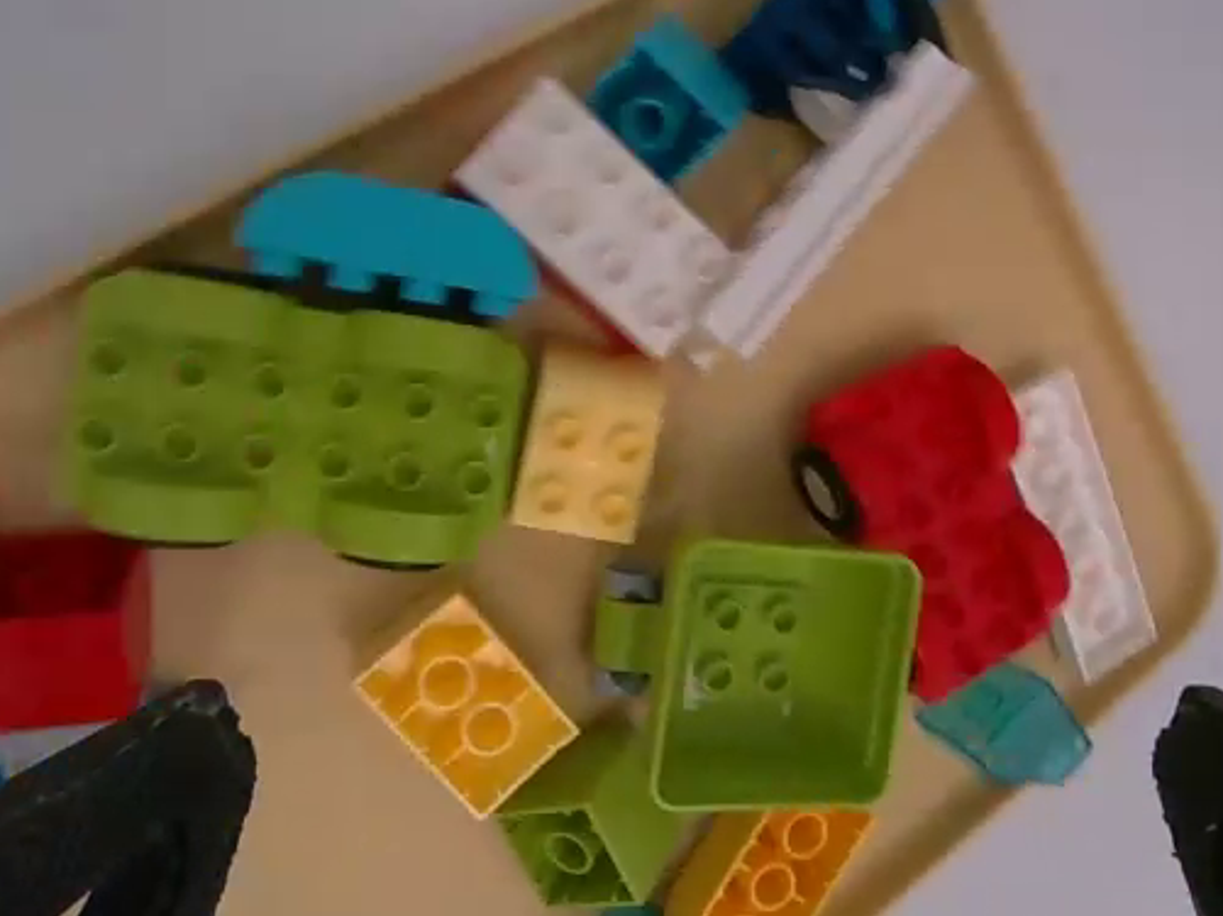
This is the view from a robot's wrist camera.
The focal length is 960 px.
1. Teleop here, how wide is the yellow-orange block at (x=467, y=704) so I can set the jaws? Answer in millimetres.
It measures about 33 mm.
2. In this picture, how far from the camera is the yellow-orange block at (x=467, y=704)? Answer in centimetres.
It's about 23.5 cm away.
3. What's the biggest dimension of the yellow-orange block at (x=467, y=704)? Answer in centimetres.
It measures roughly 4.9 cm.
